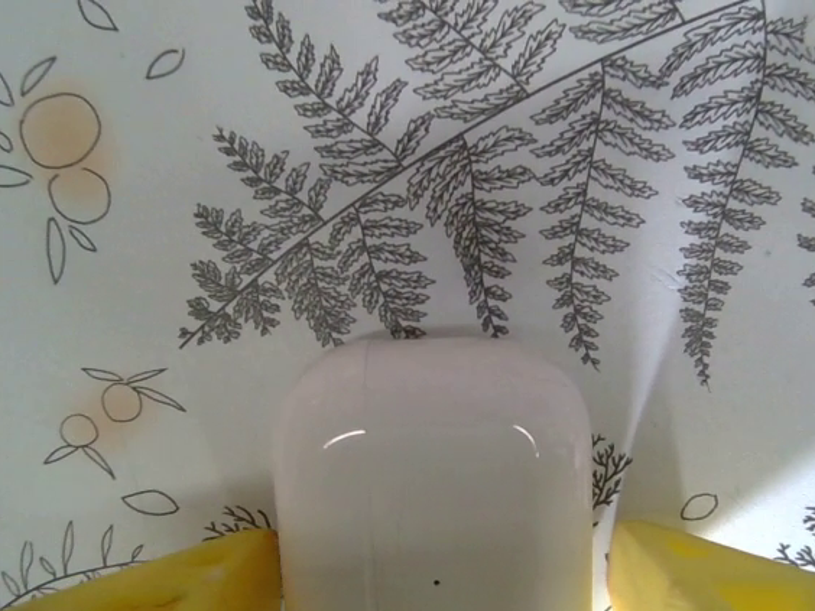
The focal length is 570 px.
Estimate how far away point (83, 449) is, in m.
0.09
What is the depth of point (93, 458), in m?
0.09
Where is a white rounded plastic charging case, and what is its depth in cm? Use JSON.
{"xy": [432, 473], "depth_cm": 7.1}
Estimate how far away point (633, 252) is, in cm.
8.7
